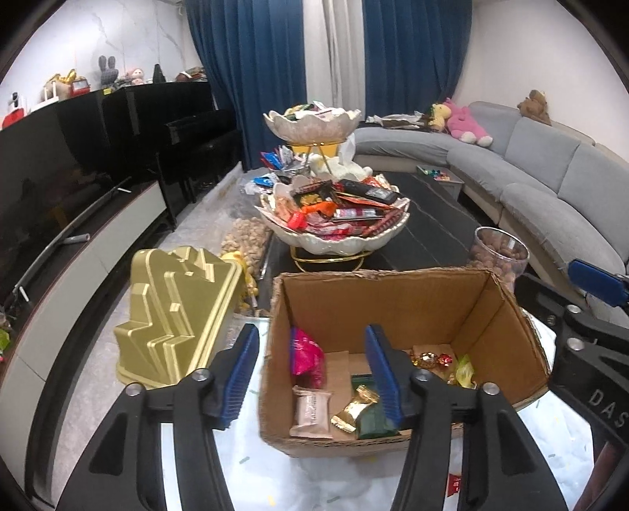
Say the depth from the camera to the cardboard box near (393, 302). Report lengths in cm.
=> ~23.9 centimeters.
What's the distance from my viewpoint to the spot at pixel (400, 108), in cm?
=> ~198.3 centimeters.
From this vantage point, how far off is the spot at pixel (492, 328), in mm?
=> ~206 millimeters.
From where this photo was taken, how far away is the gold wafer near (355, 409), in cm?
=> ~23.5 centimeters.
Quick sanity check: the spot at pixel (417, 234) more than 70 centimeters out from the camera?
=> No.
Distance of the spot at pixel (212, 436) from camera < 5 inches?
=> Yes.
